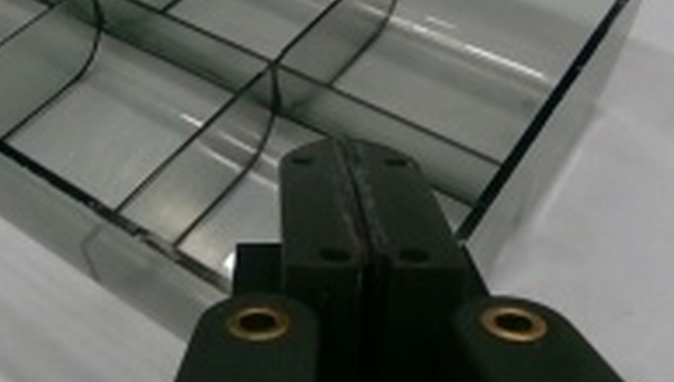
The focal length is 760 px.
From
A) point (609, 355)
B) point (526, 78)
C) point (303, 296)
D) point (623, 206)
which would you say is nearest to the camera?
point (303, 296)

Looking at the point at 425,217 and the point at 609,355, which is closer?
the point at 425,217

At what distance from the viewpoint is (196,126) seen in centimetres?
18.9

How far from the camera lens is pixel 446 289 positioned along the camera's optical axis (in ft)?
0.25

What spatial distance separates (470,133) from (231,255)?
0.07 meters

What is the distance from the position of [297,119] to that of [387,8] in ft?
0.16

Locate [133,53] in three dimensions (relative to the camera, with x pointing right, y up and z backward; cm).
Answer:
(-5.7, 3.8, -20.6)

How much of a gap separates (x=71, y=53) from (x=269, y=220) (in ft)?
0.24

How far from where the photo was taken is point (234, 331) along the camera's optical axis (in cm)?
6.9

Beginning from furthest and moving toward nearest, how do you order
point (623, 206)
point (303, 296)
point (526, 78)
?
point (526, 78) → point (623, 206) → point (303, 296)

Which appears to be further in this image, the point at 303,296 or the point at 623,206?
the point at 623,206

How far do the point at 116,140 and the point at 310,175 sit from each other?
0.10 meters

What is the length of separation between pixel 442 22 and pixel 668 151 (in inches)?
2.71

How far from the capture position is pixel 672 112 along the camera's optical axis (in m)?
0.20

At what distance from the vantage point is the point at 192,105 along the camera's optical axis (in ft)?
0.64

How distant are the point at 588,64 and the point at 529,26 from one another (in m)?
0.06

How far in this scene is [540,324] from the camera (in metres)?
0.07

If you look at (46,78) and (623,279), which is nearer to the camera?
(623,279)

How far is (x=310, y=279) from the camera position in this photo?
0.08m

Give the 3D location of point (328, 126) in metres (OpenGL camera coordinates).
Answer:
(-0.002, 0.015, -0.181)

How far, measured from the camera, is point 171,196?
0.575 ft

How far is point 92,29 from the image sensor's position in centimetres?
19.7

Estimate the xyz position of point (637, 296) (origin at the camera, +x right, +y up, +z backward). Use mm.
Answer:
(62, -22, -161)
